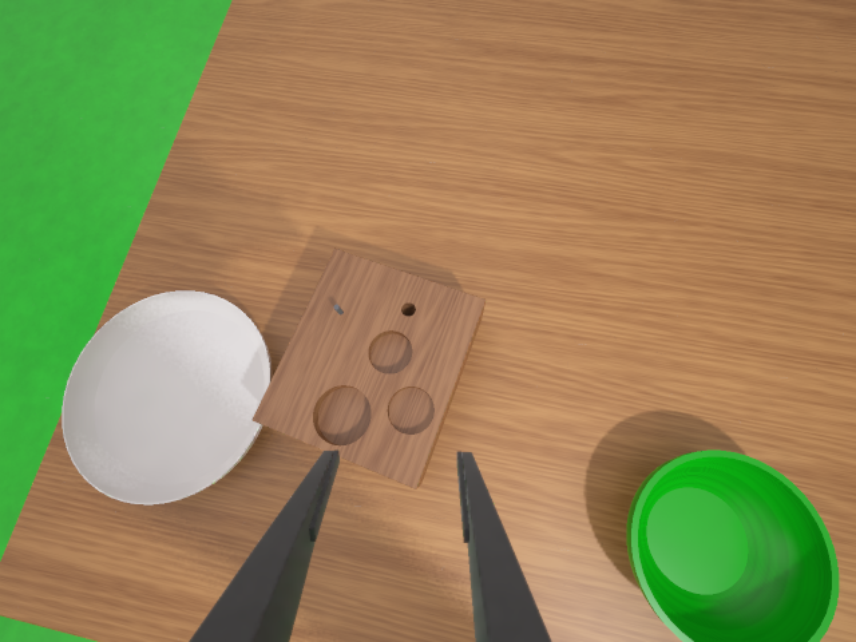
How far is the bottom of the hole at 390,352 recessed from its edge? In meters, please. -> 0.01
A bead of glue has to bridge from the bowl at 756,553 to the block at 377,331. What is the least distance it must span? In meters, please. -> 0.14
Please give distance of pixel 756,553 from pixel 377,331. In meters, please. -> 0.33
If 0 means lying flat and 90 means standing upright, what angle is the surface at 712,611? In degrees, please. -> 46
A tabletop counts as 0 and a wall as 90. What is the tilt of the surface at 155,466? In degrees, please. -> 0
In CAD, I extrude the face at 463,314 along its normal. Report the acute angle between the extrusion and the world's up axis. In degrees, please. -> 0
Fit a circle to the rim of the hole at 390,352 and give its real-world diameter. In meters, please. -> 0.03
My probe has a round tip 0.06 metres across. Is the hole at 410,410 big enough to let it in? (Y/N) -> N
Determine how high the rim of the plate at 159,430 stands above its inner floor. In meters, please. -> 0.02
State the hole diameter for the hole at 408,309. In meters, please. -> 0.01
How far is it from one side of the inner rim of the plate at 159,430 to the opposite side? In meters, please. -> 0.18
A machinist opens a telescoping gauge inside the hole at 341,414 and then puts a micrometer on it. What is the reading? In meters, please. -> 0.04
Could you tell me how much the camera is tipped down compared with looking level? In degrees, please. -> 73
